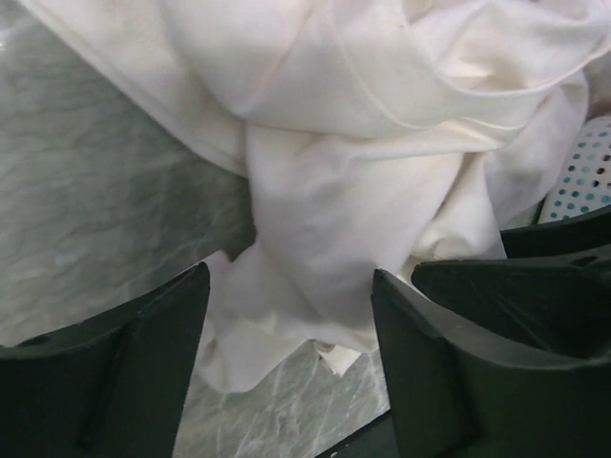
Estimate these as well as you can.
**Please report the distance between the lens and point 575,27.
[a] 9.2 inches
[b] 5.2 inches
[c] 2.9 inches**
b

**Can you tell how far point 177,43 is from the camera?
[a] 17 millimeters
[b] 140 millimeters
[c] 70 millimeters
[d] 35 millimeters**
b

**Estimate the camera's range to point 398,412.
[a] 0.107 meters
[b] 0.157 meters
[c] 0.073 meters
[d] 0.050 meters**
a

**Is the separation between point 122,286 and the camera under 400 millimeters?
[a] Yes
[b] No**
a

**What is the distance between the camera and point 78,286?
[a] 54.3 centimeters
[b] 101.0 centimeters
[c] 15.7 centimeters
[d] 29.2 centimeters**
c

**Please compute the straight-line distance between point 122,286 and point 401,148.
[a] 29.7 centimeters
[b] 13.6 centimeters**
b

